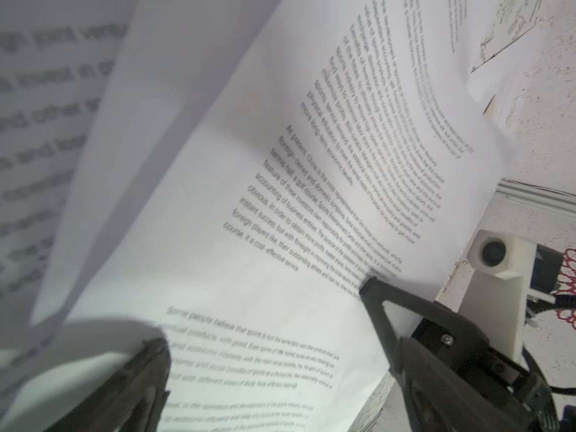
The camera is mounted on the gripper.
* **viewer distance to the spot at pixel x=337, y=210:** 5.5in
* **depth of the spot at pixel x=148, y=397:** 3.3in
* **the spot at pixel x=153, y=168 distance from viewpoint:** 2.7in
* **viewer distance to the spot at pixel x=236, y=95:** 3.0in
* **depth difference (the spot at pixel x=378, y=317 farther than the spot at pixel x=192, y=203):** 3.4in
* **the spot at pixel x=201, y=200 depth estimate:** 3.3in
